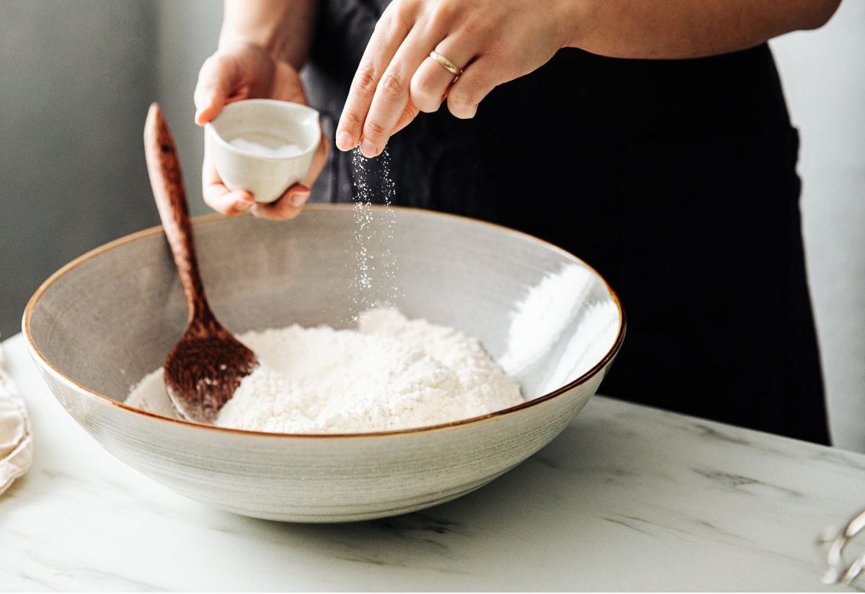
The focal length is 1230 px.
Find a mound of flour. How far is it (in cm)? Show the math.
Position in the image: (355, 377)
Edges: (130, 394), (514, 381)
Size in the image = √((514 − 130)² + (394 − 381)²) = 384 px
Real size ≈ 19.2 cm
Distance from the camera = focal length × real size / size in the image = 1230 × 19.2 / 384 = 61.5 cm
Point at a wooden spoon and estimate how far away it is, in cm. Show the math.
Position in the image: (204, 336)
Edges: (152, 105), (215, 419)
Size in the image = √((215 − 152)² + (419 − 105)²) = 320 px
Real size ≈ 16.8 cm
Distance from the camera = focal length × real size / size in the image = 1230 × 16.8 / 320 = 64.6 cm
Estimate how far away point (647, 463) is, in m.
0.597
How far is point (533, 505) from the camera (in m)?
0.564
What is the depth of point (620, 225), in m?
0.747
